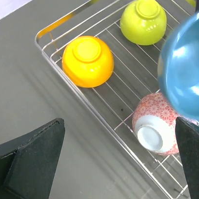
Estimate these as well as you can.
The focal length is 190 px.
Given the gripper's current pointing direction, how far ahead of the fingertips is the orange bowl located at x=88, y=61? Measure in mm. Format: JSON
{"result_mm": 200}
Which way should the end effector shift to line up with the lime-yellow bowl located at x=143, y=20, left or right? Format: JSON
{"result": "right"}
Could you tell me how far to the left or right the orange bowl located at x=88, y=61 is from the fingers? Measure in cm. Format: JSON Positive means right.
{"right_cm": -5.7}
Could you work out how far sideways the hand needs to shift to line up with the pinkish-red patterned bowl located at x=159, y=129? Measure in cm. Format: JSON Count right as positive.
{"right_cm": 6.3}
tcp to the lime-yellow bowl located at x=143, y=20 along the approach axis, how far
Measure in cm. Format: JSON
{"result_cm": 31.2}
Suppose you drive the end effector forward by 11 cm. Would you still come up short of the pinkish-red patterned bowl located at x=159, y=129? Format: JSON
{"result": false}
